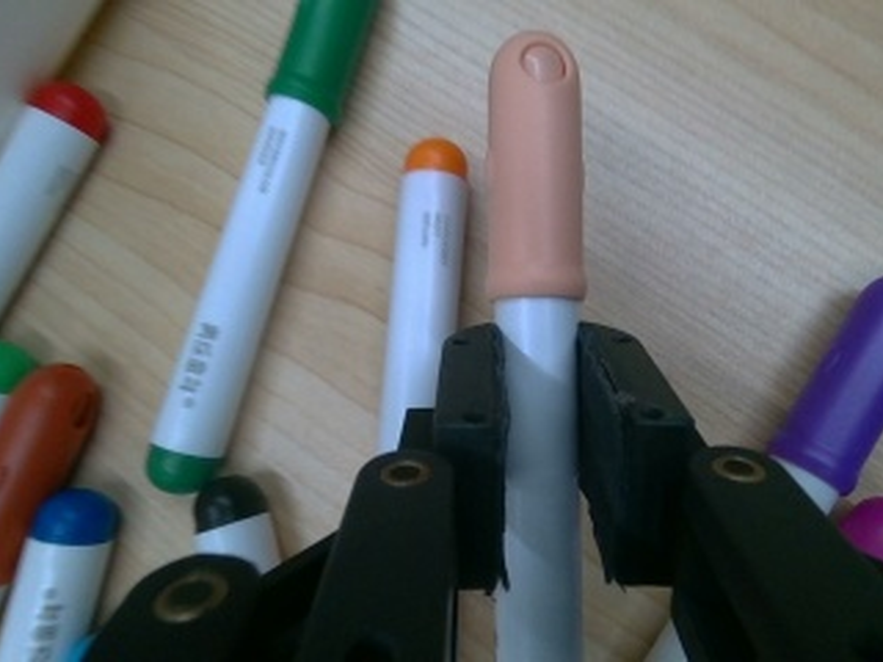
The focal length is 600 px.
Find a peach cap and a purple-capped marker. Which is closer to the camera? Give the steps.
Peach cap: at (536, 166), depth ≈ 9.4 cm
Purple-capped marker: at (862, 373), depth ≈ 11.5 cm
Comparison: 9.4 < 11.5
Closer: peach cap
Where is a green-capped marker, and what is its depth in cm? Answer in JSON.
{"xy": [255, 260], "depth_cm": 13.0}
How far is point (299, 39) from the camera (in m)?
0.134
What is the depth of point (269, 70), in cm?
15.0
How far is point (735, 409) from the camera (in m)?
0.132
